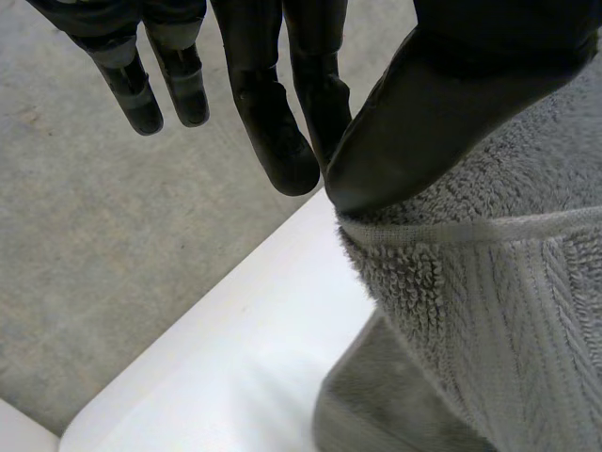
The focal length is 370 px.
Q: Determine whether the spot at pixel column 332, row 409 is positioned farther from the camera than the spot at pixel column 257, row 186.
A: no
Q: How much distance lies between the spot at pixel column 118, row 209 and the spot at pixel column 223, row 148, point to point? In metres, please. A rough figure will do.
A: 0.22m
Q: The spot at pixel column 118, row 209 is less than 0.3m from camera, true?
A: no
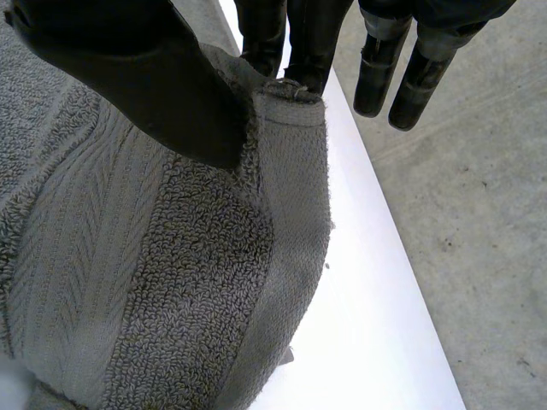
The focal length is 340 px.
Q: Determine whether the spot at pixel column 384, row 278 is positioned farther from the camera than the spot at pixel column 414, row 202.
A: no
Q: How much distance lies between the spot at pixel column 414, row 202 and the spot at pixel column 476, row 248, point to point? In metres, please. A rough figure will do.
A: 0.13m
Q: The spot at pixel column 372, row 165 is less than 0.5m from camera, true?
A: no
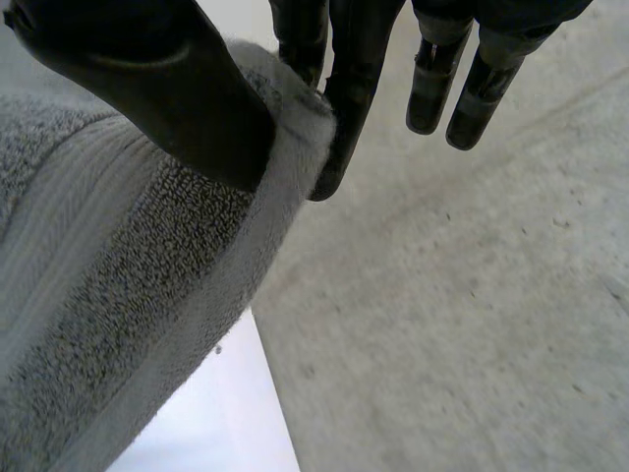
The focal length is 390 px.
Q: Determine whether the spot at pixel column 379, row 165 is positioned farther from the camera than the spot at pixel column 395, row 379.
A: yes
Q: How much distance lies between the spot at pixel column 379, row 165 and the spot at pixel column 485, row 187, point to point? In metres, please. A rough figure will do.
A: 0.21m
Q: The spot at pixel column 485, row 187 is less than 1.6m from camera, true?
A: yes
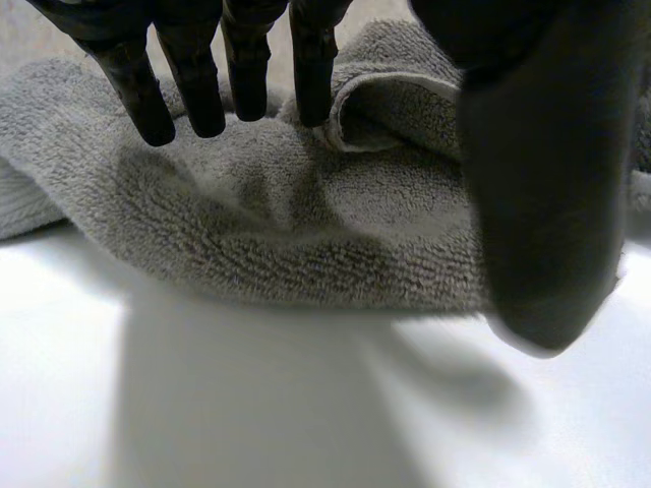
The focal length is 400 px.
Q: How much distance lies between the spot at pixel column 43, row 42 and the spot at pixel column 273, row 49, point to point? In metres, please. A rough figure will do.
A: 0.32m
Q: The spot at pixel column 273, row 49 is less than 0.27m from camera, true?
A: no
